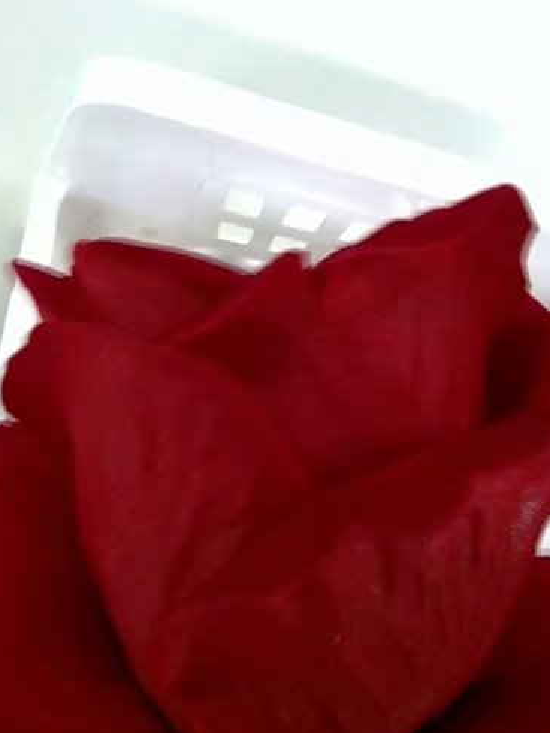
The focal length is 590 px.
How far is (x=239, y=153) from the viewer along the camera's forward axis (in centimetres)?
20.8

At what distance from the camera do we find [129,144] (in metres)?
0.217

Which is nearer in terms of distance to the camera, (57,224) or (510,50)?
(57,224)

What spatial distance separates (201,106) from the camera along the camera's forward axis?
19.6cm

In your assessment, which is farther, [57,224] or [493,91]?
[493,91]

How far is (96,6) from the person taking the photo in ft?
0.971

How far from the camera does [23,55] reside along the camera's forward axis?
0.955ft

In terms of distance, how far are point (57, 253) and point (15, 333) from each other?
40mm

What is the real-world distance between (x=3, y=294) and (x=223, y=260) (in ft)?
0.353

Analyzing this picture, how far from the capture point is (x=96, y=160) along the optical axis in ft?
0.761

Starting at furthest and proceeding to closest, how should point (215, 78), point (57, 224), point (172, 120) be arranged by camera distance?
point (215, 78) → point (57, 224) → point (172, 120)

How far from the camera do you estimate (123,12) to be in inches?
11.72

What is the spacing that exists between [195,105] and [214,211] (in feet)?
0.197

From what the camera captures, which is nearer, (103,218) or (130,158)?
(130,158)

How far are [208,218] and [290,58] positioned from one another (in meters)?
0.115

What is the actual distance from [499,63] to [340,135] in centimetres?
18.6

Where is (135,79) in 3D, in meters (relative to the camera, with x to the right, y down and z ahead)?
(-0.045, -0.093, 0.193)

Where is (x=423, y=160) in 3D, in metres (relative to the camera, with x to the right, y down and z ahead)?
(0.052, -0.072, 0.204)

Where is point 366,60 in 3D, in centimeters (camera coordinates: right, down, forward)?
(4.9, -16.4, 31.6)

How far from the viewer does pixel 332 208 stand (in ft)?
0.751

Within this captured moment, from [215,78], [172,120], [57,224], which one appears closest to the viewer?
[172,120]

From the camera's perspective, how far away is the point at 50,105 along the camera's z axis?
293 mm

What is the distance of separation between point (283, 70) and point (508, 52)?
13.0 centimetres
